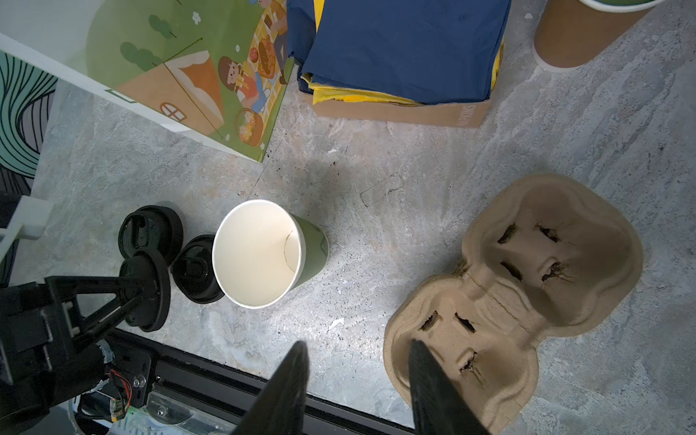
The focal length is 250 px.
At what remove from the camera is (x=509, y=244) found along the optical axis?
0.231m

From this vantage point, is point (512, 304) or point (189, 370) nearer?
point (512, 304)

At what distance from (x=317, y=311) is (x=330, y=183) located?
0.153 metres

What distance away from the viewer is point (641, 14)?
18.7 centimetres

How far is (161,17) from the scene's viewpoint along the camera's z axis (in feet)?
0.654

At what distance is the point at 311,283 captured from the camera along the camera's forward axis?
0.319 meters

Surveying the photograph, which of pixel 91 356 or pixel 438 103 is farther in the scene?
pixel 91 356

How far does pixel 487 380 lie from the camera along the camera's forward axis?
20.2 centimetres

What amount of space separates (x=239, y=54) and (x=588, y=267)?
38.4 cm

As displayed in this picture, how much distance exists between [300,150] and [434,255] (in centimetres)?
21.5

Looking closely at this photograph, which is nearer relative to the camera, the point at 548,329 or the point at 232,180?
the point at 548,329

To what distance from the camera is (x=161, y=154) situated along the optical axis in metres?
0.407

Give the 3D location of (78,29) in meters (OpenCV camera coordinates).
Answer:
(-0.170, -0.111, 0.162)

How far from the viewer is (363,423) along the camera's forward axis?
0.940 feet

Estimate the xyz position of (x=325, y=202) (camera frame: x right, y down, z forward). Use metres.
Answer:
(-0.028, -0.018, 0.324)

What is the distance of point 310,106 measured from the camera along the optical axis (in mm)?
341

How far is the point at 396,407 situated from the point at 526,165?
0.290 metres

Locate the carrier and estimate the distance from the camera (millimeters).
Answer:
[529, 271], 224 millimeters
